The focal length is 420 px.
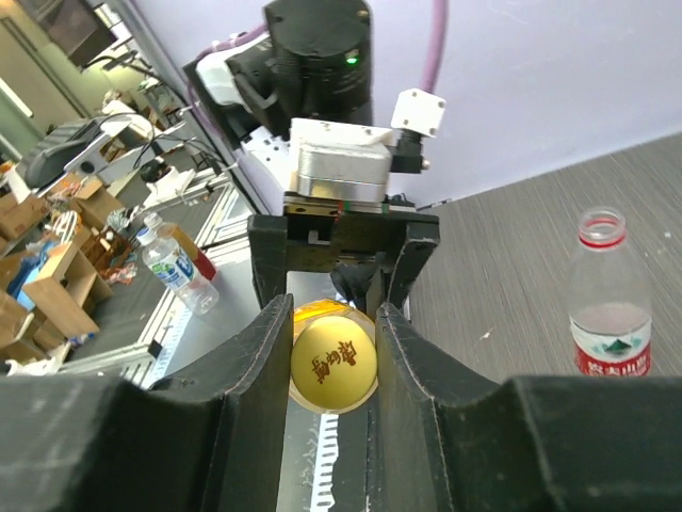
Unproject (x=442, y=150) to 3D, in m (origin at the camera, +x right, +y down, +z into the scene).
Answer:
(0.190, -0.199, 0.793)

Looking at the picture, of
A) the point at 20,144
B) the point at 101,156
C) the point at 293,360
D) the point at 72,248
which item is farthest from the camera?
the point at 20,144

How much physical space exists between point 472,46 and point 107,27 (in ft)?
1.763

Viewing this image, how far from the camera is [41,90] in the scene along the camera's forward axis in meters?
4.956

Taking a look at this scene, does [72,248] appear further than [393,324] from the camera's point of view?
Yes

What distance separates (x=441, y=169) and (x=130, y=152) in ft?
1.920

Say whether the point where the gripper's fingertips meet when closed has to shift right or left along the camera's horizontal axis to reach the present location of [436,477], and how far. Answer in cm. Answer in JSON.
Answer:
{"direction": "right", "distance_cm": 1.7}

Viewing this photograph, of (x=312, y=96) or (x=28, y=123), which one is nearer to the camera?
(x=312, y=96)

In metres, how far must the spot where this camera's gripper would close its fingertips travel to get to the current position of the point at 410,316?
0.483

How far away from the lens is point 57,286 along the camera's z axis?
2405 mm

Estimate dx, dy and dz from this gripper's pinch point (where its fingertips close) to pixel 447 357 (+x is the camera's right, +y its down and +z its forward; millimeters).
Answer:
(26, 4, -58)

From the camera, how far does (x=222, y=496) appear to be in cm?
7.1

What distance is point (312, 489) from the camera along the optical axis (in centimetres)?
48.1

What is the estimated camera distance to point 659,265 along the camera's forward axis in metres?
0.509

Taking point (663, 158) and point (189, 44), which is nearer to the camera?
point (663, 158)

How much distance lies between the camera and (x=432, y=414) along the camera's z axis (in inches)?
2.26

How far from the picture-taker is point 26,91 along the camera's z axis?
4831mm

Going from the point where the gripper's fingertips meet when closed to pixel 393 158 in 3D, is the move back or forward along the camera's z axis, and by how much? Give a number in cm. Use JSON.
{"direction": "forward", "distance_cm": 4.2}

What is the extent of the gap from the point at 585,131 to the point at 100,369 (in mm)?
1037

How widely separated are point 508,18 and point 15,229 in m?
3.664

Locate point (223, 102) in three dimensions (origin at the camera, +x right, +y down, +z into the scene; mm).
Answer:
(-148, -190, 517)

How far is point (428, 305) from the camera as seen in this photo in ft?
2.026

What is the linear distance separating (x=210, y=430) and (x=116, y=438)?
0.018m

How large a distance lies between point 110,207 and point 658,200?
150.72 inches

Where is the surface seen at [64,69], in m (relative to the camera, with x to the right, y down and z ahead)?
(-3.410, -2.274, 5.060)

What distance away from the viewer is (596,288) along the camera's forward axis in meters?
0.324

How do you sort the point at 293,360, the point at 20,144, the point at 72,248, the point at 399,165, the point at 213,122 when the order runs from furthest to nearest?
1. the point at 20,144
2. the point at 72,248
3. the point at 213,122
4. the point at 399,165
5. the point at 293,360
